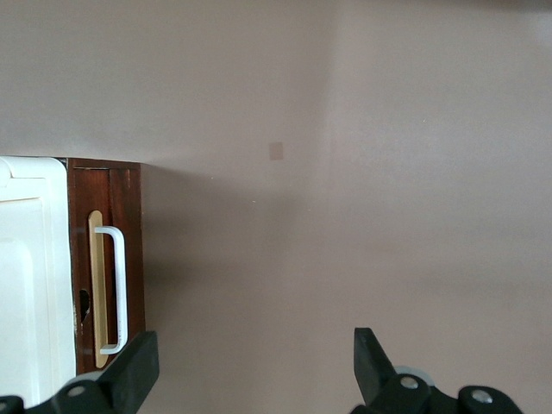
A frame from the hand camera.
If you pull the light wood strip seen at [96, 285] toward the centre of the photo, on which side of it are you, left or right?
right
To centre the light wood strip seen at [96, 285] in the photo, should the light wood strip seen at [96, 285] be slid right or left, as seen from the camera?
right
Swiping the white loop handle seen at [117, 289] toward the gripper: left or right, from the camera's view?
right
